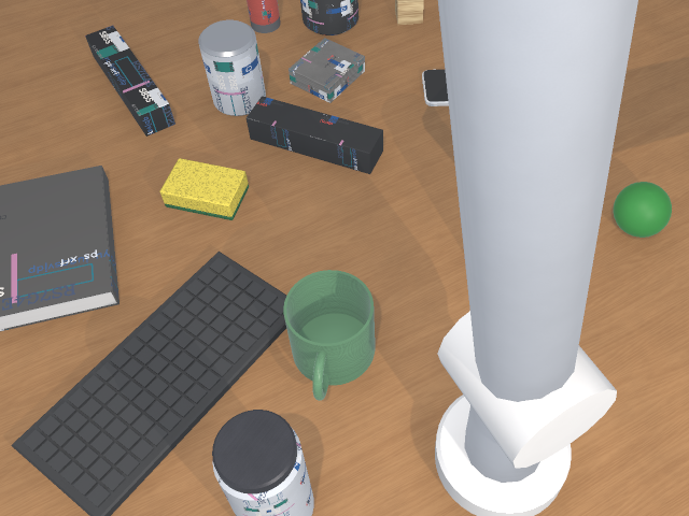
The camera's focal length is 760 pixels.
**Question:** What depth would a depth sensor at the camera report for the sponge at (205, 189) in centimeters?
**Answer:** 95.1cm

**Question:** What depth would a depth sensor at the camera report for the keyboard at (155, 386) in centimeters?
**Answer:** 81.1cm

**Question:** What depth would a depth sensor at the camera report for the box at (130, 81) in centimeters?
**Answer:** 106.3cm

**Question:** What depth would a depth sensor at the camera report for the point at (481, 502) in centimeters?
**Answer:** 70.2cm

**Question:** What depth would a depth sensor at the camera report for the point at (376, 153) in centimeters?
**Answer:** 98.9cm

